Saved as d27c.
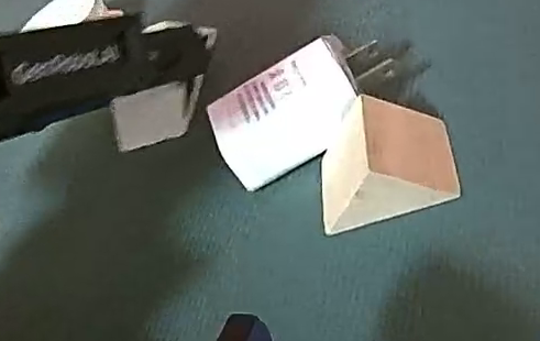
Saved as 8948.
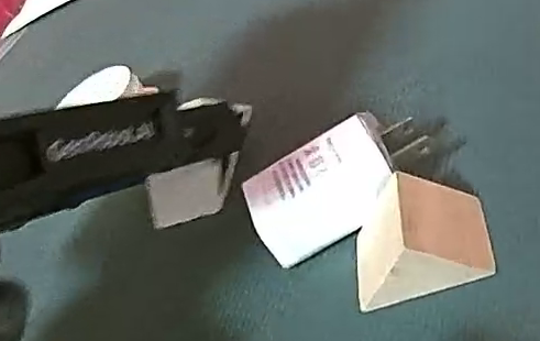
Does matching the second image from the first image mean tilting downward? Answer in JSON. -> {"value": "no"}
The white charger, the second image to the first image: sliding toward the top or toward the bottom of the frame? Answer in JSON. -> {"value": "toward the top"}
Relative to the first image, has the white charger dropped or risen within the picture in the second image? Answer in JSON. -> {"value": "dropped"}
